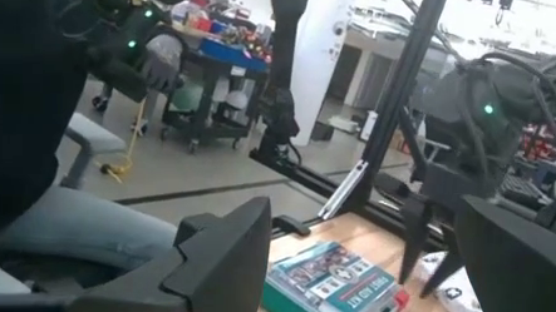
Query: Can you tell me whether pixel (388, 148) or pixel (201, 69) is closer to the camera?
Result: pixel (388, 148)
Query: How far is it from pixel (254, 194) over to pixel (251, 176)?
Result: roughly 0.42 metres
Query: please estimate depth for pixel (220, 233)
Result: roughly 0.08 metres
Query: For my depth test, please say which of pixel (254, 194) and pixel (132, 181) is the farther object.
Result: pixel (254, 194)
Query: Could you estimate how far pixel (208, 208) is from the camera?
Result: roughly 2.63 metres
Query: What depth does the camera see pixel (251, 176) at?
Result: roughly 3.48 metres
